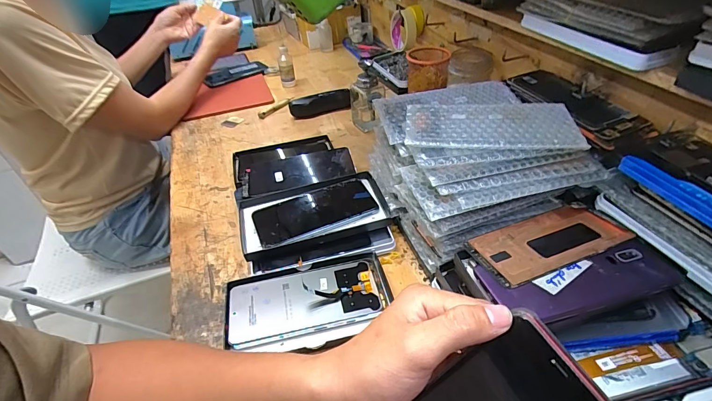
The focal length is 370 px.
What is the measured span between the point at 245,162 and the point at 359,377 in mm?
463

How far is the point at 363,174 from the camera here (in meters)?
0.541

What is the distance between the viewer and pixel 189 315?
1.346 ft

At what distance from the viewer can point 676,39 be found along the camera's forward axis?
0.336m

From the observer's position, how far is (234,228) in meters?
0.512

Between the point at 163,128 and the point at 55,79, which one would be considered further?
the point at 163,128

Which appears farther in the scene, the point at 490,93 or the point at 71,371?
the point at 490,93

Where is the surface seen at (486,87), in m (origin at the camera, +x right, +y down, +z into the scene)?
(0.165, -0.143, 0.466)

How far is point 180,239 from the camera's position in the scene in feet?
1.629

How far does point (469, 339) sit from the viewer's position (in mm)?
211

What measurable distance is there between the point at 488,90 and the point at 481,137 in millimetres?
123

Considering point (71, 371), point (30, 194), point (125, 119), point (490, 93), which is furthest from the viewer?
point (30, 194)

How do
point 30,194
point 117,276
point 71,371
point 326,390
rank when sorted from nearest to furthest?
point 326,390 < point 71,371 < point 117,276 < point 30,194

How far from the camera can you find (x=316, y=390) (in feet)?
0.766

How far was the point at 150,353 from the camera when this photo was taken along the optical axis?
30.2cm

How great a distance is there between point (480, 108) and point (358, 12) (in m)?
0.736

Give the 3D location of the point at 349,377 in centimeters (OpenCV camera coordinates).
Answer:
(-0.4, 10.7, 22.3)

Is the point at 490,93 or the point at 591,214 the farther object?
the point at 490,93

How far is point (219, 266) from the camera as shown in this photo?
0.461 metres

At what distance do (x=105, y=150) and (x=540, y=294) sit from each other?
0.730 metres

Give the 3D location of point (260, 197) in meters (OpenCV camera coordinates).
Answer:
(-0.133, -0.004, 0.515)

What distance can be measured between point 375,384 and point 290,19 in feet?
3.427

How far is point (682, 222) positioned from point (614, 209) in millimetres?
55
